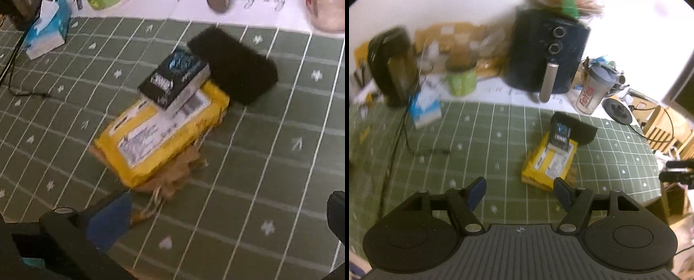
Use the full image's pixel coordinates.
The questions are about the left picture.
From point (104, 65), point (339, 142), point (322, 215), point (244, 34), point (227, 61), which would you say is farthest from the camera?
point (104, 65)

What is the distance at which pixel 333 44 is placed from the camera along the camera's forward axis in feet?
1.321

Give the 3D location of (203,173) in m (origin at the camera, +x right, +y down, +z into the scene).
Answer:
(0.035, 0.037, 0.383)

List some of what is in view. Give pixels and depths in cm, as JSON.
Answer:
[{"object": "small dark box", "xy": [174, 84], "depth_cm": 37.4}, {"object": "tissue pack", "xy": [46, 28], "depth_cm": 61.0}, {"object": "brown fringed cloth", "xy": [176, 181], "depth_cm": 37.9}, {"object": "yellow pouch", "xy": [162, 136], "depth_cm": 38.5}]

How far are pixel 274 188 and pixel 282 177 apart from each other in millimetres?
15

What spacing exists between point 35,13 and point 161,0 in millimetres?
324

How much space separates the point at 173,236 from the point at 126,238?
2.26 inches

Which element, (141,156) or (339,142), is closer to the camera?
(339,142)

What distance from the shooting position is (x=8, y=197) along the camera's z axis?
479 mm

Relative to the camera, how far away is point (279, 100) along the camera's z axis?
0.393 metres

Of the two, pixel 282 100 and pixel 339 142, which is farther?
pixel 282 100

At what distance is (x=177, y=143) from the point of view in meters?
0.380

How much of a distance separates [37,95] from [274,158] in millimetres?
422

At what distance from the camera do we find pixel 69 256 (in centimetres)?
7.4

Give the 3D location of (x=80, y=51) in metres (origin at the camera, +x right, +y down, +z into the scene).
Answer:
(-0.171, -0.155, 0.592)

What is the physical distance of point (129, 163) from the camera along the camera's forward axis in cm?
38.5

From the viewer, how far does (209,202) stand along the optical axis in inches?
14.31

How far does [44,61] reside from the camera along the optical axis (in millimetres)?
622
